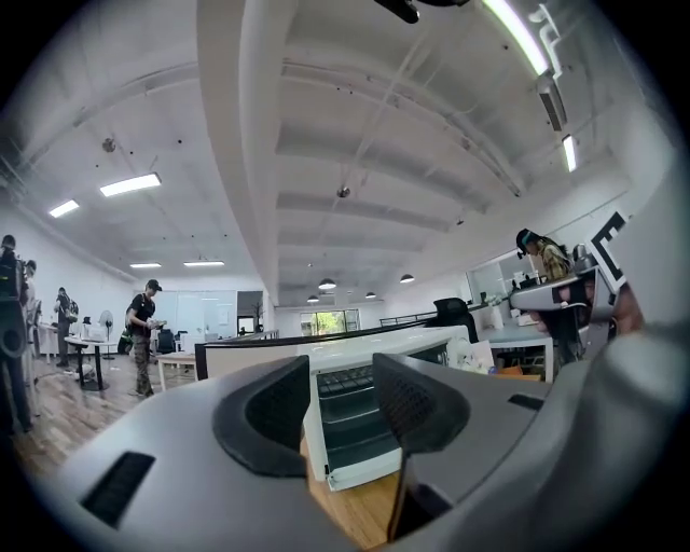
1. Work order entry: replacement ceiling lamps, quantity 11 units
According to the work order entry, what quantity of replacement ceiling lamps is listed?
The work order entry lists 11 units.
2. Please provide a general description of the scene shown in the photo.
The photo is a wide-angle view of a bright indoor workspace with white walls, a high white ceiling and a wood-look floor. Several people are standing on the left and right sides of the room among tables and equipment. A white oven-like appliance with a visible rack is in front of the grey and black gripper.
3. How far does pixel x=256, y=179 lie from the point of view of this shot in feet? Digits only.
4.3
4. How far into the scene is pixel x=487, y=285, counting from the camera in feet? Digits only.
14.0
5. Would pixel x=485, y=209 be farther from the viewpoint than pixel x=208, y=355?
yes
6. What distance is pixel x=439, y=339 from the camera at in feet? Digits only.
1.0
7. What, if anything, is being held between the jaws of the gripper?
The gripper is not holding anything between its jaws.
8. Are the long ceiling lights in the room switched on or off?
The long ceiling lights are switched on.
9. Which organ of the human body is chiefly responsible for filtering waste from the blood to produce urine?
The kidneys filter waste from the blood to produce urine.
